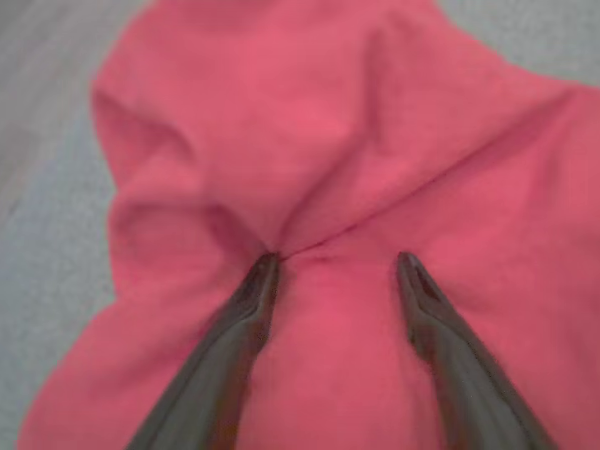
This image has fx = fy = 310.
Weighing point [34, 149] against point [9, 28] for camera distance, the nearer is point [34, 149].
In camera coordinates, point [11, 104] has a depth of 675 millimetres.
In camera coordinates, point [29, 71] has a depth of 705 millimetres.
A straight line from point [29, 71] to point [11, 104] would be 87 millimetres long.
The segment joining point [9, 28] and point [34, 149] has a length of 390 millimetres.
